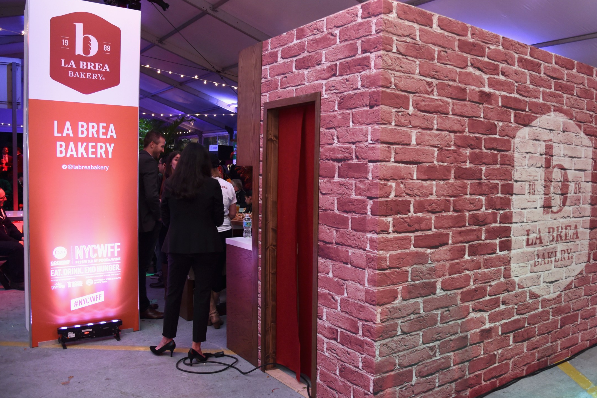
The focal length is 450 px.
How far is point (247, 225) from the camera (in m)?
4.148
